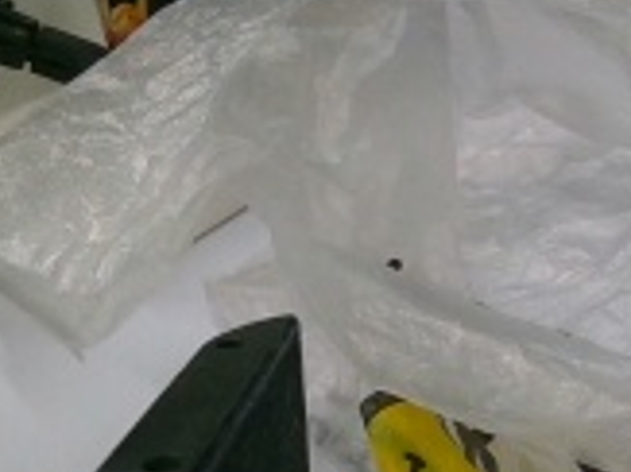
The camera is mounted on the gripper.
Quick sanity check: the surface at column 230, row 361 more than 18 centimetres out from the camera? no
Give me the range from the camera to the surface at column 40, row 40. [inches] 19.0 inches
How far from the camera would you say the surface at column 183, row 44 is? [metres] 0.252 metres
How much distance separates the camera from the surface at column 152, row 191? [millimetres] 235 millimetres
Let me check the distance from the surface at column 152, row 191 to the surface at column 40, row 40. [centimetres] 28.2 centimetres
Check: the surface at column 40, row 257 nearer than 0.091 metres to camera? no
